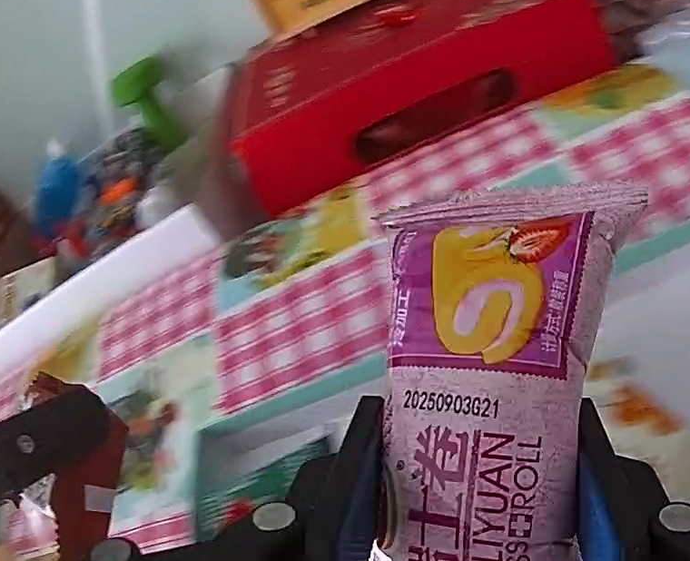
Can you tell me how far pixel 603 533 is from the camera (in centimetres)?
7.9

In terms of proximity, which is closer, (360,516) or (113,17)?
(360,516)

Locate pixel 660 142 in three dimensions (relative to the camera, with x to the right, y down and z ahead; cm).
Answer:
(18.2, -8.2, 28.3)

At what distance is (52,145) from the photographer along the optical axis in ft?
2.069

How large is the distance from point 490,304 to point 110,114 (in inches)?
28.63

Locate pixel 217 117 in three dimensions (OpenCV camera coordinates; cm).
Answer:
(-13.8, -16.6, 55.8)

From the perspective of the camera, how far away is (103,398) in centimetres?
39.5

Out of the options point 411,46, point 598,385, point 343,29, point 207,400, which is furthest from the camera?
point 343,29

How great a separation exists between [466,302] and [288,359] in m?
0.232

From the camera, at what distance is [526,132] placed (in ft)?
1.102

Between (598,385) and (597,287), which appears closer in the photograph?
(597,287)

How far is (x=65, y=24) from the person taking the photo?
0.604m

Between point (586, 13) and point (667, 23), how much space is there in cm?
11.4

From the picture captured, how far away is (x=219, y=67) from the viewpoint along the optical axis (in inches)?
26.44

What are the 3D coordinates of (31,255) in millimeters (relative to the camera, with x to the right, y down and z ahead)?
(-483, -33, 755)

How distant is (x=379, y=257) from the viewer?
337 mm

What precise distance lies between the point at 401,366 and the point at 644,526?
0.057 metres

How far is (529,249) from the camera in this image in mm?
107

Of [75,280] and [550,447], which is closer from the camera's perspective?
[550,447]

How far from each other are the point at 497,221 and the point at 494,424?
0.138ft

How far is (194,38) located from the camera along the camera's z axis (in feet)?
2.107

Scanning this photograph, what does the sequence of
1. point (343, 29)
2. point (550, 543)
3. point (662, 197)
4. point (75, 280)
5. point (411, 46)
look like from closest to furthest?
point (550, 543) → point (662, 197) → point (411, 46) → point (75, 280) → point (343, 29)

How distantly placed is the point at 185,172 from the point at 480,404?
51.8cm
